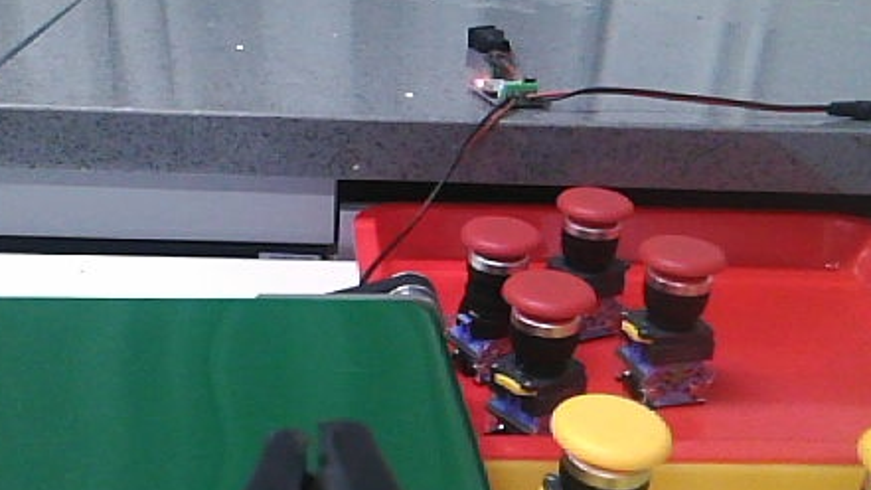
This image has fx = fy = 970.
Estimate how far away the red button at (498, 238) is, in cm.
43.5
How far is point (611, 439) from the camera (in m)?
0.315
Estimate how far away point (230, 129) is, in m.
0.560
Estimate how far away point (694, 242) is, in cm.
45.2
